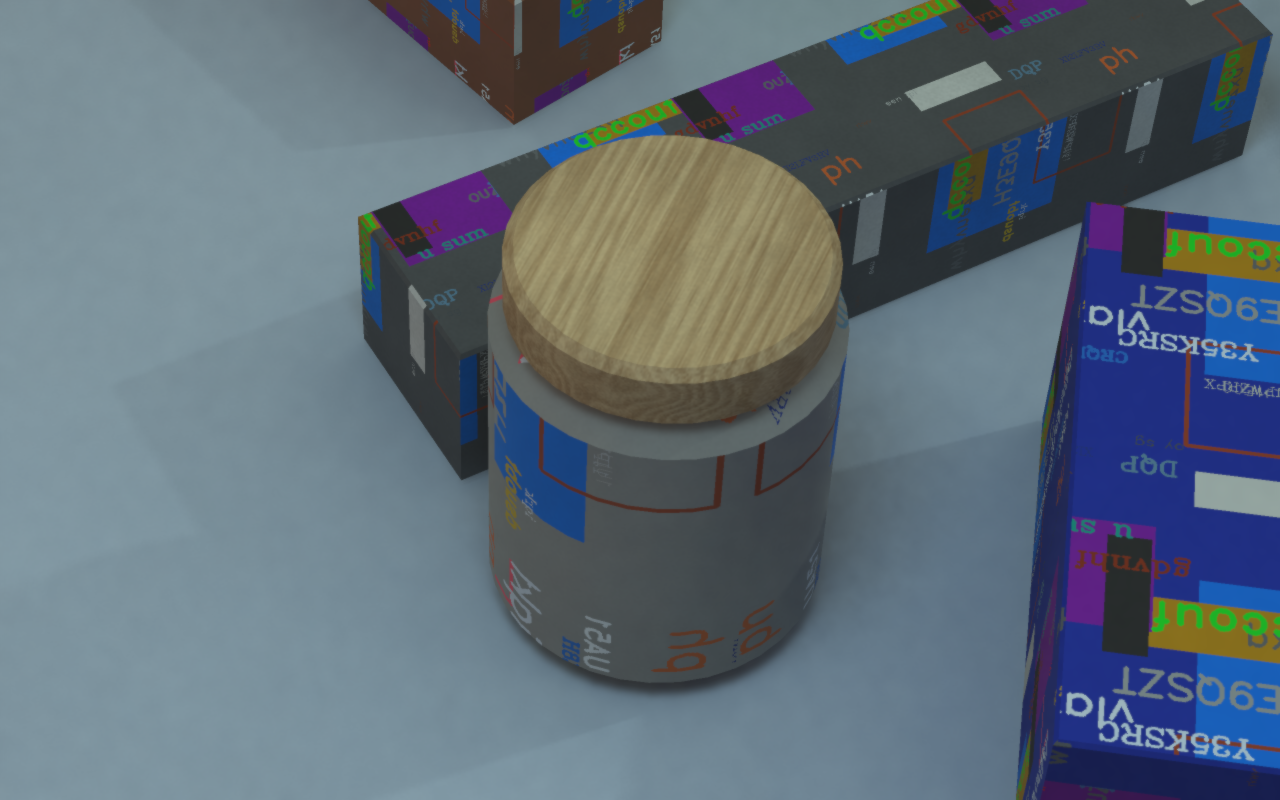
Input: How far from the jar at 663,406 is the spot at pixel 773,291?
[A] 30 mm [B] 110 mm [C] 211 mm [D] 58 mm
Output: A
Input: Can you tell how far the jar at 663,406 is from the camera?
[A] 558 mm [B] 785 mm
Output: A
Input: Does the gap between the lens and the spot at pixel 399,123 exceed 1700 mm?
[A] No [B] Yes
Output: A
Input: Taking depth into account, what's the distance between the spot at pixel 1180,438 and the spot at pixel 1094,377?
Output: 21 mm
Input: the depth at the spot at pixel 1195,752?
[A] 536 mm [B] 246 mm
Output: A
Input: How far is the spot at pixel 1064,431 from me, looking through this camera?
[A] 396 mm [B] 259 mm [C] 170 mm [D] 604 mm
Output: D
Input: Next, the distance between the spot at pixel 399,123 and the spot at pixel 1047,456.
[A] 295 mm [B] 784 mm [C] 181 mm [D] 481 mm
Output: C
